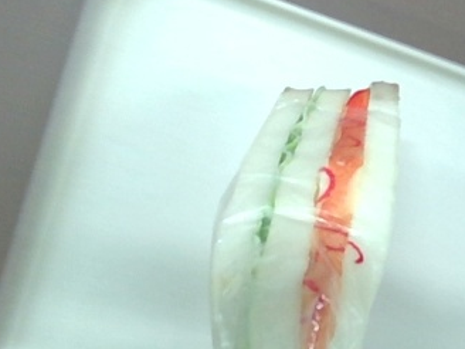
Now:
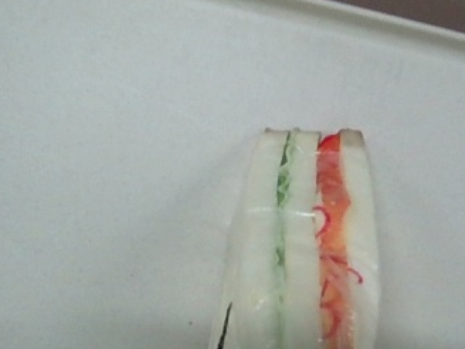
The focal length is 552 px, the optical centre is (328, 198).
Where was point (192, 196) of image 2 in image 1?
hidden
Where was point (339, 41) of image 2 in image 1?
out of view
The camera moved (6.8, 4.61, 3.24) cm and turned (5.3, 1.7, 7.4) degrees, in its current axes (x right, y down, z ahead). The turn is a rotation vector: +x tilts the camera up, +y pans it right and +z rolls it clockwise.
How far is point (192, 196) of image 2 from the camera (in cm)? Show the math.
In image 1: hidden, so can't triangulate
Depth by eye ≈ 24.5 cm
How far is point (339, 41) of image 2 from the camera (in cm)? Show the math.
In image 1: out of view, so can't triangulate
Depth by eye ≈ 25.8 cm
